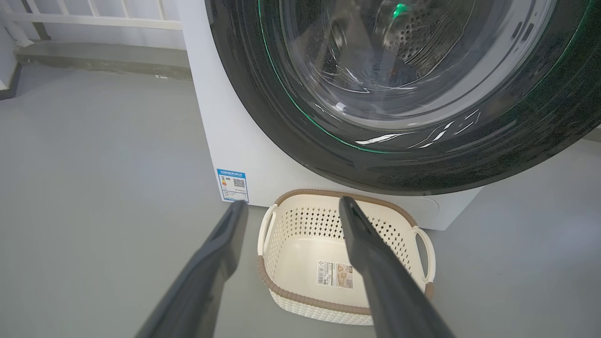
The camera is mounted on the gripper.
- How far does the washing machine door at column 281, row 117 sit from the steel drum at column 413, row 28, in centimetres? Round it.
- About 22 centimeters, straight-line.
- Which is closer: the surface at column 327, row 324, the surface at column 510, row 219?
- It looks like the surface at column 327, row 324 is nearer.
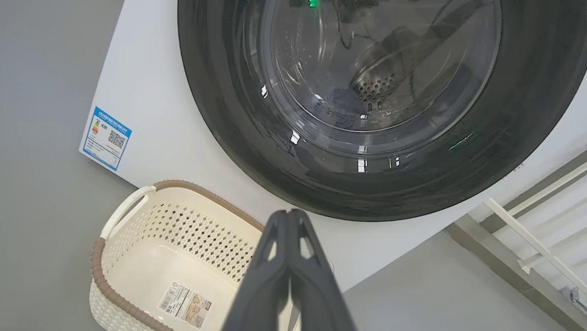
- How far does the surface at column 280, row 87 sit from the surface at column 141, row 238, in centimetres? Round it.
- About 33 centimeters, straight-line.
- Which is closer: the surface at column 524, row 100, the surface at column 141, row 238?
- It looks like the surface at column 524, row 100 is nearer.
